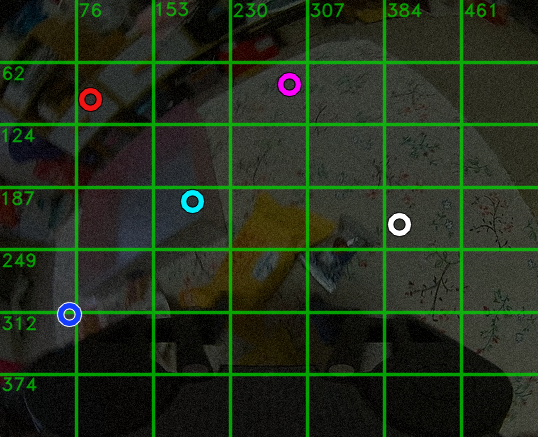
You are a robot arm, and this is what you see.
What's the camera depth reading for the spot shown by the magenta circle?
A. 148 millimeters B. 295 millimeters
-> B
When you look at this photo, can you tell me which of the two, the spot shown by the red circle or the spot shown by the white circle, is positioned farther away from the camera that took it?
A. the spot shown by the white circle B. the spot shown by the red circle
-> B
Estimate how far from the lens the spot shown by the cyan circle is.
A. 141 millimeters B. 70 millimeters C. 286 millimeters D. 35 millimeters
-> C
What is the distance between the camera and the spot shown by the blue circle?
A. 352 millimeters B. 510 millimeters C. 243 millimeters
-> A
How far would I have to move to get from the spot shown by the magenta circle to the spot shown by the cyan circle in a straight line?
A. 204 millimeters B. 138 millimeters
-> A
